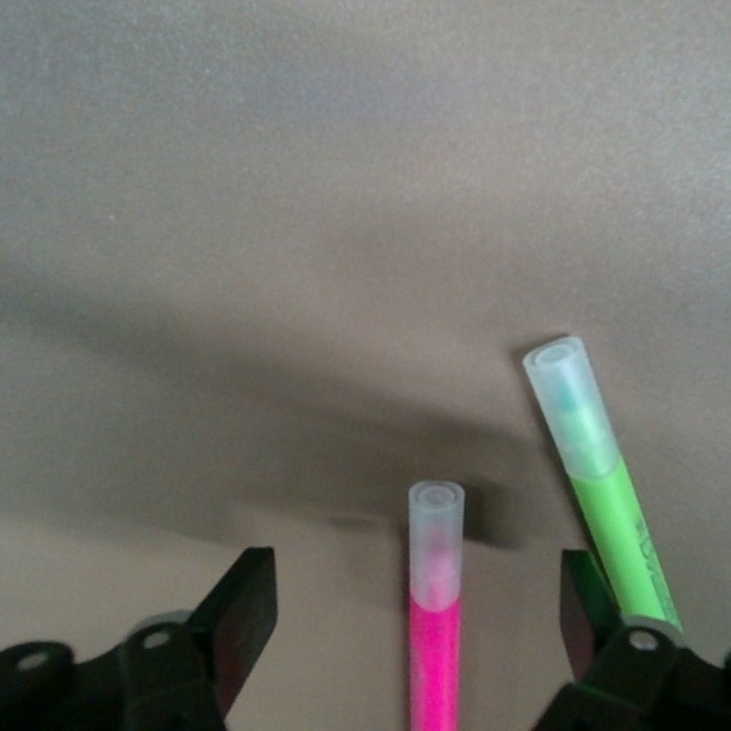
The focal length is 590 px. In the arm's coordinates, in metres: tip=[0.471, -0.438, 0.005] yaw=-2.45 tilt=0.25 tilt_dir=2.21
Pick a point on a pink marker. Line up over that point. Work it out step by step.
Pink marker: pixel (437, 657)
Where the gripper would land: (419, 583)
Error right in the image ≈ 0.005 m
Error up in the image ≈ -0.029 m
Image right, in the arm's axes = (cos(yaw), sin(yaw)) = (cos(-2.45), sin(-2.45)) = (-0.770, -0.638)
Image up, in the arm's axes = (-sin(yaw), cos(yaw)) = (0.638, -0.770)
Move = error right * image right + error up * image up = 0.005 * (-0.770, -0.638) + (-0.029) * (0.638, -0.770) = (-0.022, 0.019) m
Target = tip + move = (0.471, -0.438) + (-0.022, 0.019) = (0.449, -0.419) m
Length of the move = sqrt((-0.022)^2 + 0.019^2) = 0.029 m
Lined up to begin with (within 0.02 m)? 0.029 >= 0.02, so no
